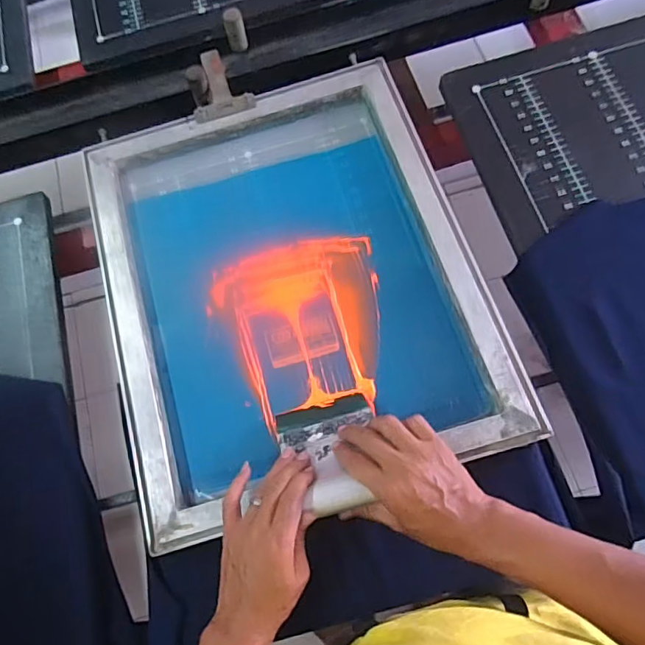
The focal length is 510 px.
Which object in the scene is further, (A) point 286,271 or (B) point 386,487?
(A) point 286,271

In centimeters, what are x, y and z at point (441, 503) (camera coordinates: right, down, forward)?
(9.9, 15.2, 42.8)

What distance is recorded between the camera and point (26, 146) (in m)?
0.686

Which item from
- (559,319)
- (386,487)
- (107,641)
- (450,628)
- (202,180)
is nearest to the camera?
(450,628)

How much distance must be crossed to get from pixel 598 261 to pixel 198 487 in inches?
20.24

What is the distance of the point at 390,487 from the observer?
438 mm

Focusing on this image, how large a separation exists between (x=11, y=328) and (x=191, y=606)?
396 mm

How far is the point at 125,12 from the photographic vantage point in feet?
2.498

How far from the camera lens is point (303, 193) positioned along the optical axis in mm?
652

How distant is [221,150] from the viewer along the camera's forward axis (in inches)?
26.37

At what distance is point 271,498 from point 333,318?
22.2 centimetres

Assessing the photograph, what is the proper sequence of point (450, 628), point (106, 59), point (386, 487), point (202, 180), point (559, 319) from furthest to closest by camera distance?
point (106, 59), point (202, 180), point (559, 319), point (386, 487), point (450, 628)

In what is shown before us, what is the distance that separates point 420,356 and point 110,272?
377 millimetres

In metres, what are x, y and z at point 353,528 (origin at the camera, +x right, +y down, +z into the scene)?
(0.031, 0.214, 0.523)

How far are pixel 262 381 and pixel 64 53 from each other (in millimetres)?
615

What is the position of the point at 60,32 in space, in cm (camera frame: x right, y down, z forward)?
(-40.7, -44.9, 78.0)

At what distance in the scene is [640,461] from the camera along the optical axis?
52.7 centimetres

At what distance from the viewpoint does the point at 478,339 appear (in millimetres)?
550

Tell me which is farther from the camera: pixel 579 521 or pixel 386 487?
pixel 579 521

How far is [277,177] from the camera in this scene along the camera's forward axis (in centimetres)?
66.6

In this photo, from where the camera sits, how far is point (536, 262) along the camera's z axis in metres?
0.608

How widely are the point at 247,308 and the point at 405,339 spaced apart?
18.6 cm

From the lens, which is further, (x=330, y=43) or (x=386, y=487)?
(x=330, y=43)
